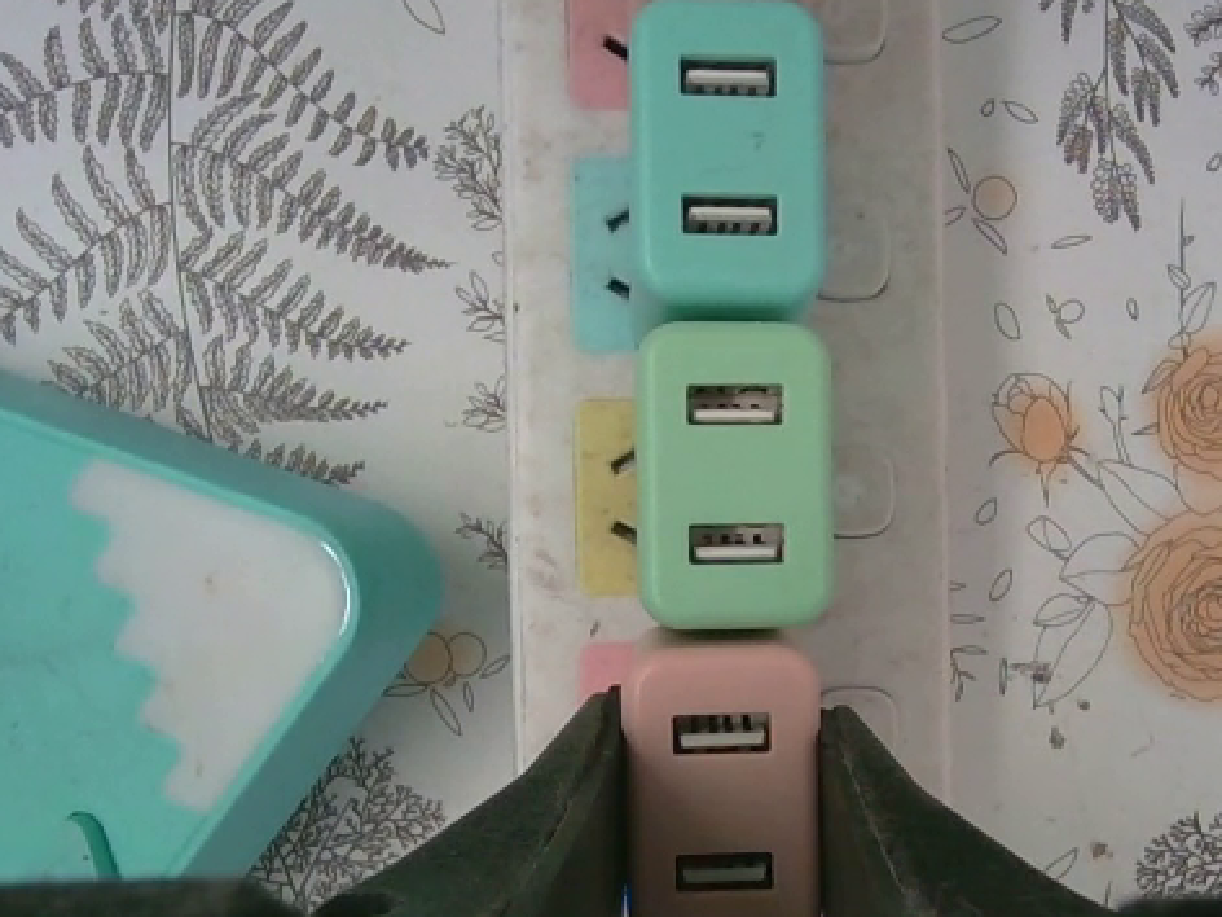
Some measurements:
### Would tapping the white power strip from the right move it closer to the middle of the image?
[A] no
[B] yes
[B]

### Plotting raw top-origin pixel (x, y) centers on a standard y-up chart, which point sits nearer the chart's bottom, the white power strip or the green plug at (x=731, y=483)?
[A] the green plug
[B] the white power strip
[A]

